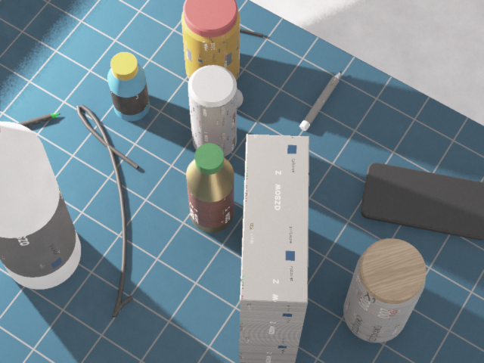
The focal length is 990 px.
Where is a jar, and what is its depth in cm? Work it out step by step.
Position in the image: (211, 35)
Edge pixels: (183, 40), (239, 40)
Size in the image = 239 - 183 = 56 px
True size ≈ 6.5 cm
Depth = focal length · true size / size in the image = 990 · 6.5 / 56 = 114.9 cm
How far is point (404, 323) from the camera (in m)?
1.054
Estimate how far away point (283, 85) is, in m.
1.230
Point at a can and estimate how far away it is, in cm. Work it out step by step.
Position in the image: (213, 107)
Edge pixels: (190, 111), (236, 111)
Size in the image = 236 - 190 = 46 px
True size ≈ 5.1 cm
Depth = focal length · true size / size in the image = 990 · 5.1 / 46 = 109.8 cm
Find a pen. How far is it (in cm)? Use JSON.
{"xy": [320, 102], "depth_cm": 120.9}
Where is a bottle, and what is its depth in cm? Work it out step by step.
Position in the image: (210, 189)
Edge pixels: (188, 189), (234, 186)
Size in the image = √((234 - 188)² + (189 - 186)²) = 46 px
True size ≈ 4.9 cm
Depth = focal length · true size / size in the image = 990 · 4.9 / 46 = 105.5 cm
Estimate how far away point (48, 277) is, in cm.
108.8
